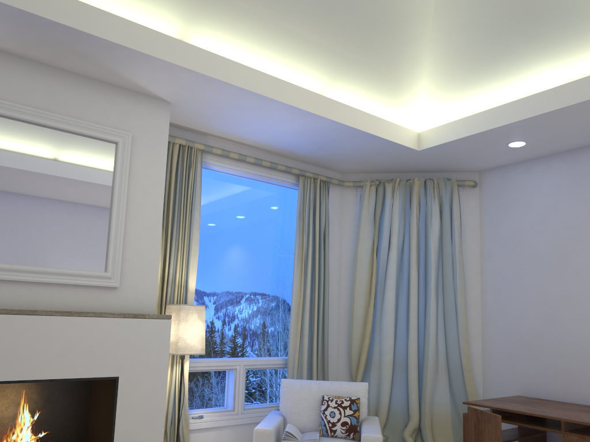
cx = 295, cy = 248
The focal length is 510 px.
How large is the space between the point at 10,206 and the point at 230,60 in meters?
1.47

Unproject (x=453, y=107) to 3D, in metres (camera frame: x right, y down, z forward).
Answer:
(1.20, -1.07, 3.88)

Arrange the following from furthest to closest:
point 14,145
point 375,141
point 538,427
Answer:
point 375,141
point 538,427
point 14,145

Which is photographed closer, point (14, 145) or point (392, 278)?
point (14, 145)

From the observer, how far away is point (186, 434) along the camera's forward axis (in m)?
3.53

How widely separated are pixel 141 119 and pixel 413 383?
2936mm

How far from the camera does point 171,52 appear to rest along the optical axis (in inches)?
110

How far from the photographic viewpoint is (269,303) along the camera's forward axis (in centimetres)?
421

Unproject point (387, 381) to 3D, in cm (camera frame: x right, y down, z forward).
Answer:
(78, 113, 430)

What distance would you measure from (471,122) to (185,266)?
7.58 feet

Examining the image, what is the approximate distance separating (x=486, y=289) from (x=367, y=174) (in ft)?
4.81

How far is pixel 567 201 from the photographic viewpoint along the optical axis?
3923 millimetres

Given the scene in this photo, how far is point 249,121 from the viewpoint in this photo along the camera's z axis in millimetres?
3588

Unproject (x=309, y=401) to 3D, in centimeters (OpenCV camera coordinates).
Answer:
(10, 108, 358)

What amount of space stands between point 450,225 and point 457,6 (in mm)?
1818

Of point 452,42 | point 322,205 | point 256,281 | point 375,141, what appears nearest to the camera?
point 452,42

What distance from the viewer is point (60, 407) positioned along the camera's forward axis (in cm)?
308

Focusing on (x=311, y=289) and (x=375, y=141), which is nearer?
(x=375, y=141)

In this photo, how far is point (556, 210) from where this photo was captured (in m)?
3.98

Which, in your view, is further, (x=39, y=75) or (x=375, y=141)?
(x=375, y=141)

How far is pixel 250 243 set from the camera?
13.6 ft

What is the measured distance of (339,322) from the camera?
4564 mm

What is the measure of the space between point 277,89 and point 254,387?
2.23 metres
